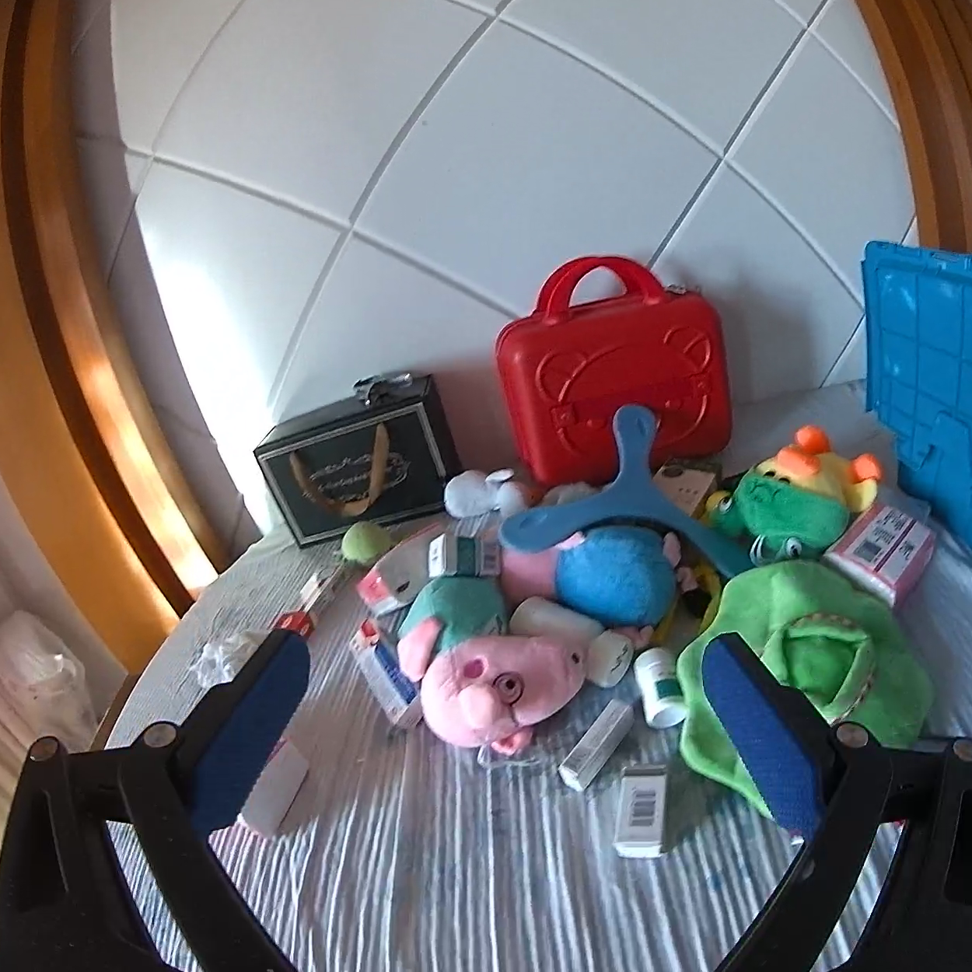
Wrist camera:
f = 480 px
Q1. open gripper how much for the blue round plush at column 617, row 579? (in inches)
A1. 4.2 in.

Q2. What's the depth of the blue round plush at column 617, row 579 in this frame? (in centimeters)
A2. 39.0 cm.

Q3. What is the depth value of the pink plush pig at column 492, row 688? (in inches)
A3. 12.6 in.

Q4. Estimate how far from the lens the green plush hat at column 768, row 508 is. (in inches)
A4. 15.5 in.

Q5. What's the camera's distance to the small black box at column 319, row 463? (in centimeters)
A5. 65.2 cm.

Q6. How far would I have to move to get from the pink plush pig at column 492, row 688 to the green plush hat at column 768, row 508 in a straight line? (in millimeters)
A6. 292 mm.

